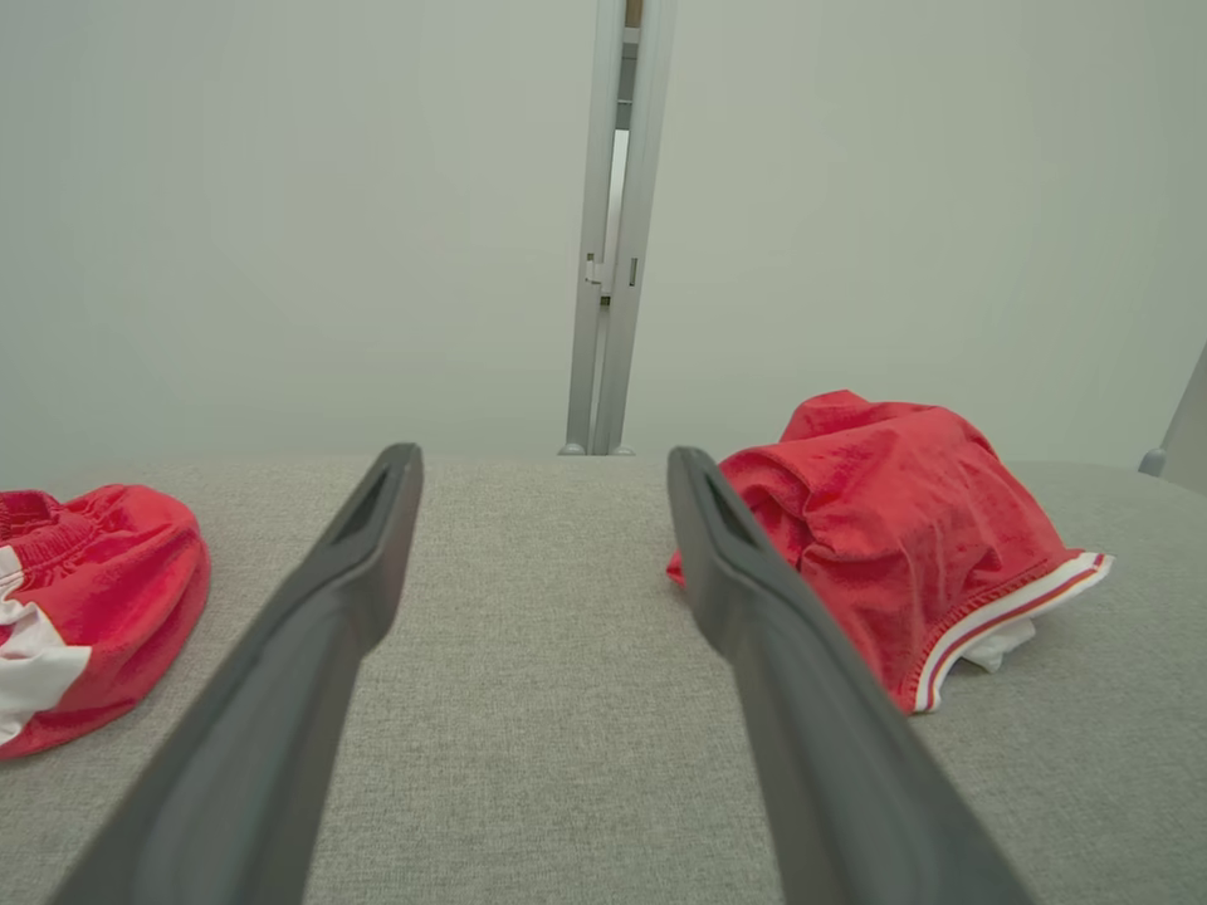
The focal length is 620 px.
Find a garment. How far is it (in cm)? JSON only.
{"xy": [892, 507], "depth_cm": 27.8}
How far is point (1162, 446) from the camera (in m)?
0.979
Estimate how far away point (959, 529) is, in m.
0.287
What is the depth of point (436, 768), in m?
0.251
